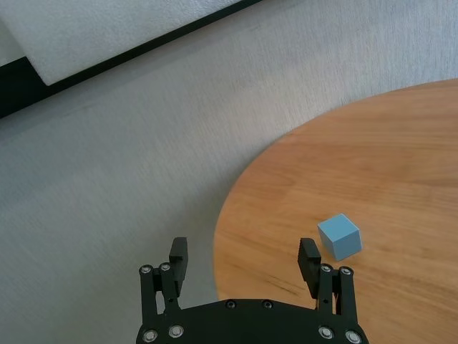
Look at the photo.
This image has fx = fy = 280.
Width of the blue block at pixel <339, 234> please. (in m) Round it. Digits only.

0.04

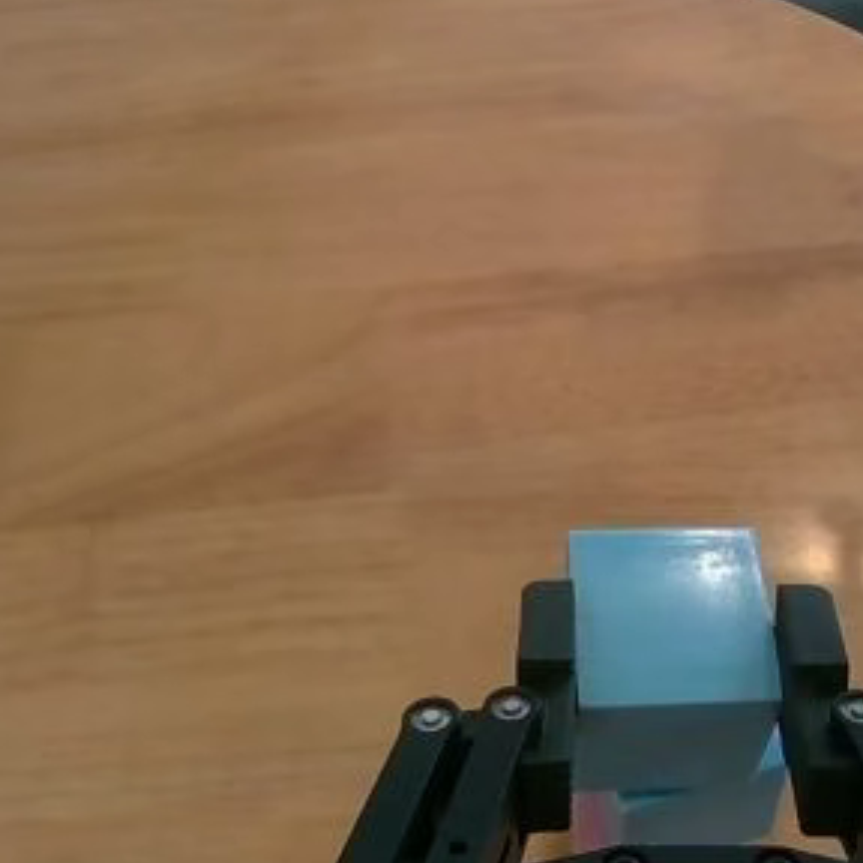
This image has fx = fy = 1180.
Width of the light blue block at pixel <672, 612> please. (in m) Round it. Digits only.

0.03

